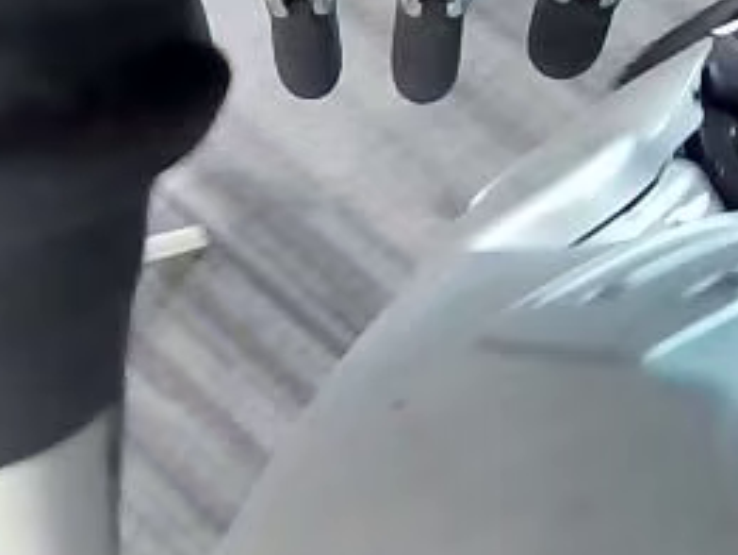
camera to the point at column 558, row 428 distance pls
Measure in centimeters. Number only. -> 8.3
Depth to the point at column 77, row 352, please. Measure in centimeters. Number only. -> 6.5
Is the point at column 267, row 329 nearer than 94 centimeters to the camera or not? Return a boolean. -> True
Work out whether the point at column 352, row 267 or the point at column 507, row 528 is the more distant one. -> point at column 352, row 267
please estimate depth for the point at column 202, row 247
Measure in centimeters. Number only. -> 71.5
